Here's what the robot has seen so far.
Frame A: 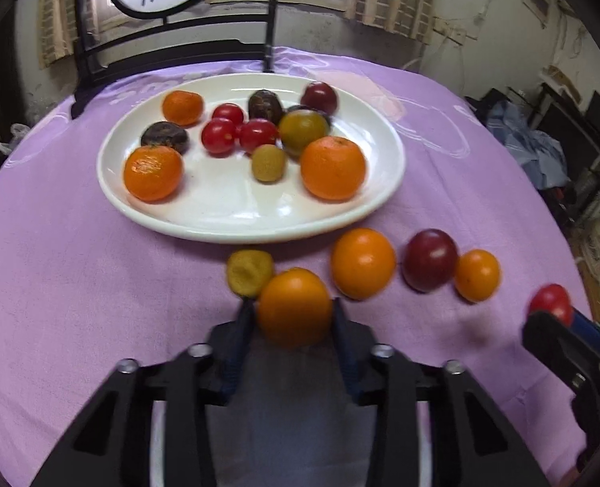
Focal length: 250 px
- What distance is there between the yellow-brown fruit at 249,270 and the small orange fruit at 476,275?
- Approx. 0.138 metres.
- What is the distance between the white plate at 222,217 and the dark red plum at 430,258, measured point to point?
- Approx. 0.128 metres.
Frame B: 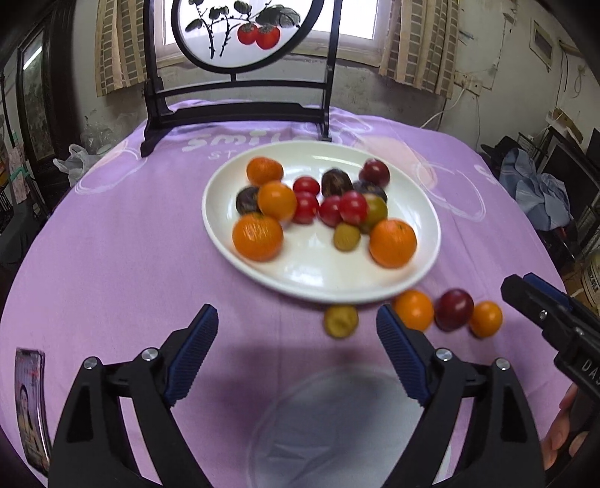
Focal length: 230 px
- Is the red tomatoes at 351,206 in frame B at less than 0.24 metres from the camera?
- Yep.
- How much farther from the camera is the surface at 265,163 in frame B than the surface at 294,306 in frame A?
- 0.148 metres.
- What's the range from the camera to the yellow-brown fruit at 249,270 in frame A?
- Approx. 0.112 metres.
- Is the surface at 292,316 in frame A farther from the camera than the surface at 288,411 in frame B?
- Nope.
